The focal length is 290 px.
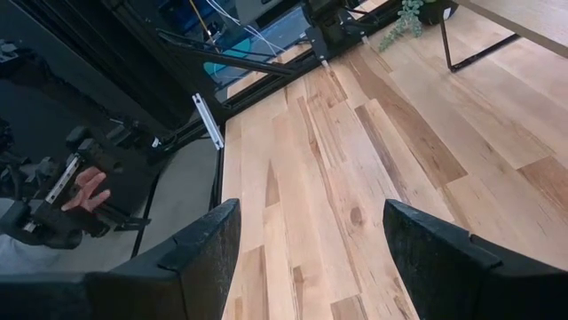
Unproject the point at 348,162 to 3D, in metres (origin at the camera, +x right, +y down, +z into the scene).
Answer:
(0.098, 0.004, 0.479)

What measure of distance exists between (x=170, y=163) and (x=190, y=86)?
2147 mm

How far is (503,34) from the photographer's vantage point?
47.3 cm

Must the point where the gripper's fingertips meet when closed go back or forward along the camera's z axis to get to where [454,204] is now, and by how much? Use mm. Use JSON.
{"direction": "forward", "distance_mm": 240}

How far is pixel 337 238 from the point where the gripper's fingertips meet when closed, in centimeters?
31.4

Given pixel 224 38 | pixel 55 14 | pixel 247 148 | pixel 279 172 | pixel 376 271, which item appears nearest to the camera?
pixel 376 271

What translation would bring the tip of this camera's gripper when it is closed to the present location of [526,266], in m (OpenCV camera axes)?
(0.038, 0.003, -0.050)

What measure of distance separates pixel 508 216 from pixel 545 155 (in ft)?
0.296

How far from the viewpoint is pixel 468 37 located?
51.2 centimetres

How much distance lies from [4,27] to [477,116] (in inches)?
103.66

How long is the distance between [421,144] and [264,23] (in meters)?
0.854

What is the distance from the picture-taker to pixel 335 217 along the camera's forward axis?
0.426 m

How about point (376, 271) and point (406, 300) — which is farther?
point (376, 271)

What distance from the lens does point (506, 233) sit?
0.305m

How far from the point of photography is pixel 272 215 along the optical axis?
0.493m

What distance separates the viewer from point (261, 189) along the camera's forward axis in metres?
0.547

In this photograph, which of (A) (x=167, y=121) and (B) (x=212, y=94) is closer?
(B) (x=212, y=94)

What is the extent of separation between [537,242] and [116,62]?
284.9 centimetres

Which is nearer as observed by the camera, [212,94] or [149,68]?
[212,94]

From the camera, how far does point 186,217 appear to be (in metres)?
2.005

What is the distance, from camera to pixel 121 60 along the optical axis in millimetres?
2411

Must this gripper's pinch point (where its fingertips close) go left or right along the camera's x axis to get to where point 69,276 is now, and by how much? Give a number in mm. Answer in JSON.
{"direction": "left", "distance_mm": 38}

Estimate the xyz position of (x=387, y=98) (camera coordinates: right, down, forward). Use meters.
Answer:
(0.179, -0.113, 0.526)

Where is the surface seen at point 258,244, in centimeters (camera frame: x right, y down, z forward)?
(-5.0, 13.7, 46.9)

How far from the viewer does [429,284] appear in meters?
0.077

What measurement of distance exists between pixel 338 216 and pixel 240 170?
27.3 cm

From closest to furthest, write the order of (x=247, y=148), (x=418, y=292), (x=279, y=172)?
1. (x=418, y=292)
2. (x=279, y=172)
3. (x=247, y=148)
